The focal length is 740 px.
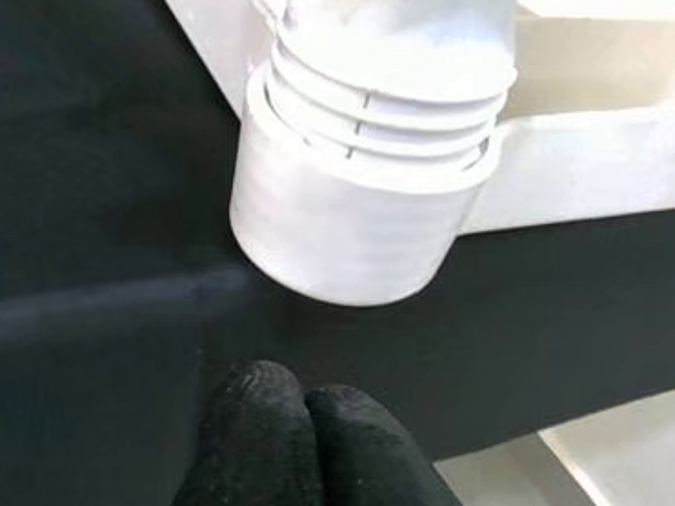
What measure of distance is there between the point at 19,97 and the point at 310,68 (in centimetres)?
13.3

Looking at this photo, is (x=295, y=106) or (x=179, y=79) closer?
(x=295, y=106)

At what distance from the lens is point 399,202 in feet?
0.56

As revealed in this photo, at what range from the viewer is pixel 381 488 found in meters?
0.07

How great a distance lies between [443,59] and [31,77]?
16.3 centimetres

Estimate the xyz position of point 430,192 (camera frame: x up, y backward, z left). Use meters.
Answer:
(0.013, -0.169, -0.020)

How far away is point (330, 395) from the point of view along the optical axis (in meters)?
0.09

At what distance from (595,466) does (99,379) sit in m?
0.89

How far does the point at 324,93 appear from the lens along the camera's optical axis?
6.36 inches

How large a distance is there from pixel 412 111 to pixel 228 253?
0.08 metres

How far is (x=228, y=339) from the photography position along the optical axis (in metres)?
0.22

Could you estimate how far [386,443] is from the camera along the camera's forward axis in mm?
78

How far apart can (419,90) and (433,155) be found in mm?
16

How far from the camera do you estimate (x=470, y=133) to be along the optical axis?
0.17 meters

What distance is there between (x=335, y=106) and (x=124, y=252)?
80mm

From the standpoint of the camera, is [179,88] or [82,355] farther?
[179,88]

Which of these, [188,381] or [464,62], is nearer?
[464,62]

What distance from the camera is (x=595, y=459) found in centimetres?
96.8

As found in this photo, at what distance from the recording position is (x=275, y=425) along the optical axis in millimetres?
75

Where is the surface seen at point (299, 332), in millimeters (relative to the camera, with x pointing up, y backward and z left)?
(-24, -227, 12)

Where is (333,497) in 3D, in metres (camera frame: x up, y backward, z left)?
(-0.024, -0.071, 0.000)
